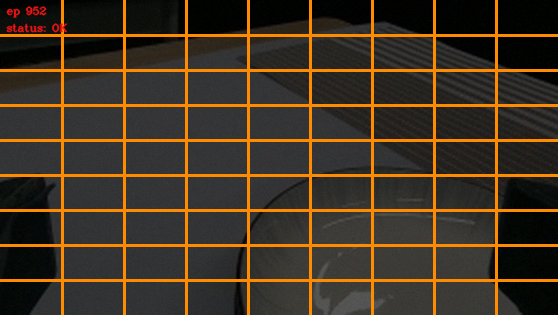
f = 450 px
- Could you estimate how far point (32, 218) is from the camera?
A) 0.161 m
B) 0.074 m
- B
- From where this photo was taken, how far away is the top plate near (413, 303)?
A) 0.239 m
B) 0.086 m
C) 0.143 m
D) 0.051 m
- A
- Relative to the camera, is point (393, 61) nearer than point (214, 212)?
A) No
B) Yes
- A
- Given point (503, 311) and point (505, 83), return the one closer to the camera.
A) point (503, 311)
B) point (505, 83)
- A
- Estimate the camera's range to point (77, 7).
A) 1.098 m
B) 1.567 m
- B
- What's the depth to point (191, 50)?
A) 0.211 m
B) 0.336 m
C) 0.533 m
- C
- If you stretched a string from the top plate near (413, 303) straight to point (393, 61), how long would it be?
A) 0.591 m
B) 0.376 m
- B
